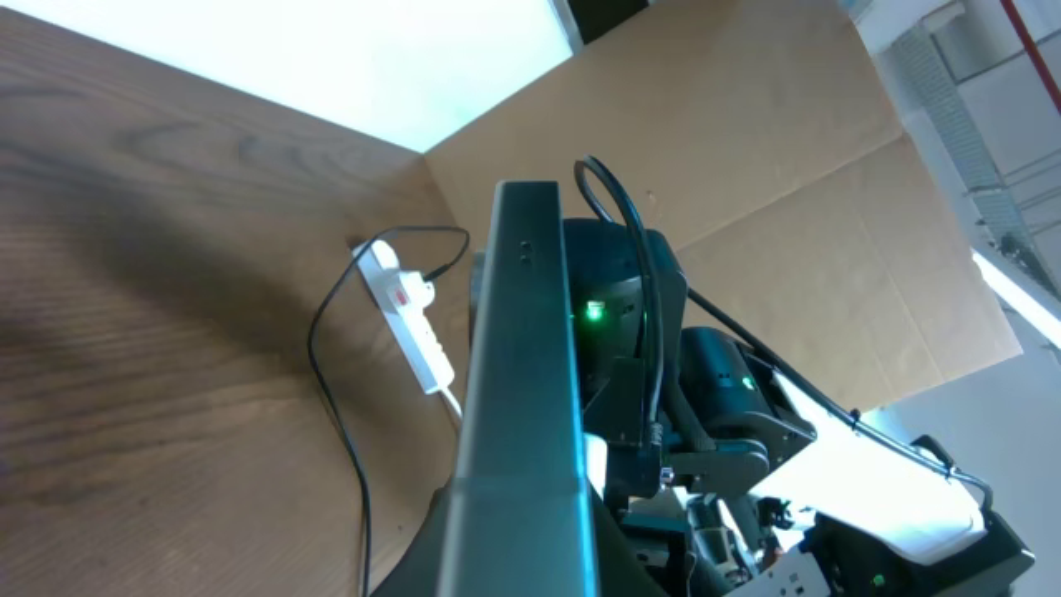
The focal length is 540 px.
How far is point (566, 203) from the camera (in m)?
1.024
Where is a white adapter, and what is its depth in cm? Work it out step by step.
Location: (403, 292)
Opposite edges: (377, 240), (451, 382)
Size in the image = √((451 − 377)² + (382 − 240)²) = 160 px
Physical size ≈ 20.6 cm
Distance from the camera = focal length × physical size ÷ size in the image = 540 × 20.6 ÷ 160 = 69.5 cm
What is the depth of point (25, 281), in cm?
31.9
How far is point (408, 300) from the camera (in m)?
0.648
